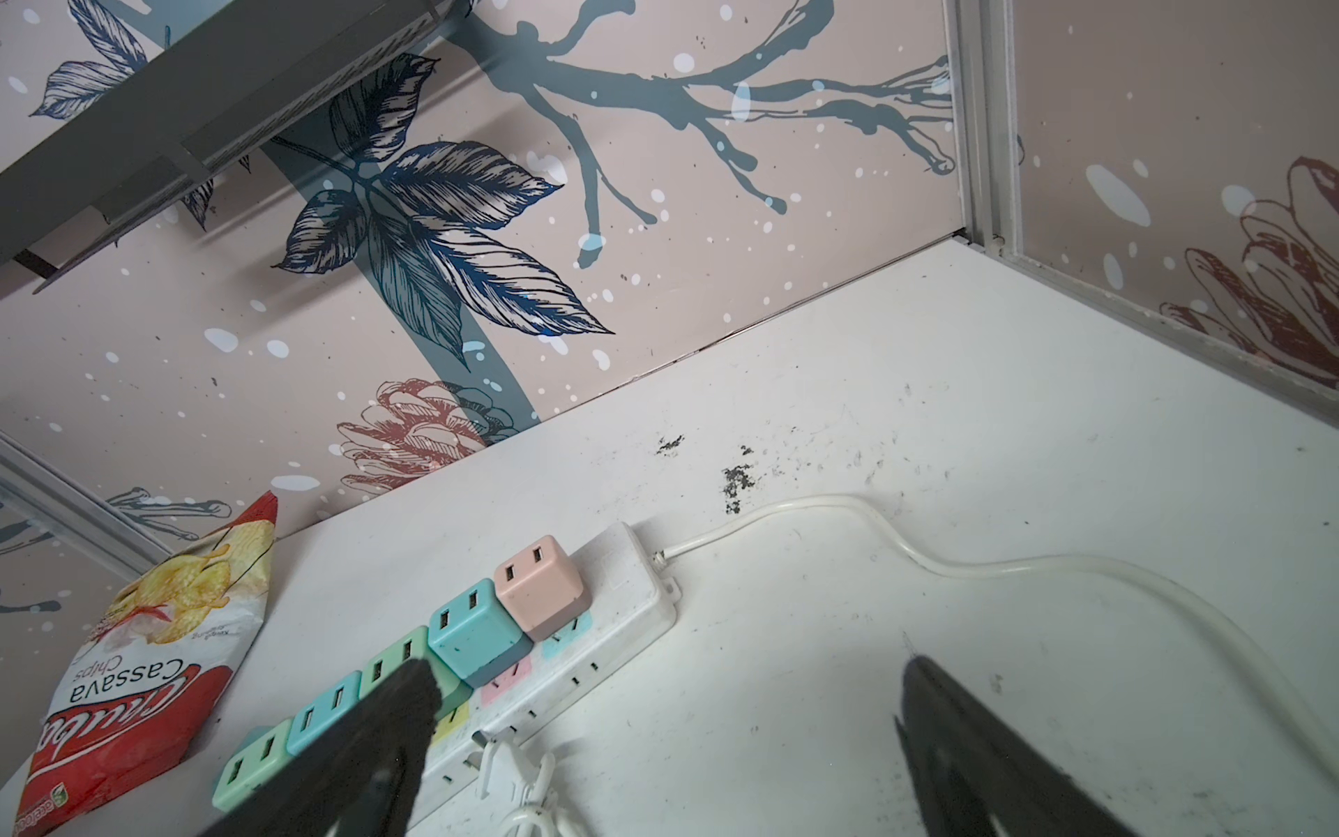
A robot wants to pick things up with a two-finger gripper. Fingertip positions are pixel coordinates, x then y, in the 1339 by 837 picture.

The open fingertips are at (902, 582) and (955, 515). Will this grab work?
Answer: No

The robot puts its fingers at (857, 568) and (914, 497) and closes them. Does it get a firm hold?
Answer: Yes

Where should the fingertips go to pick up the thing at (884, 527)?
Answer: [[850, 553], [898, 492]]

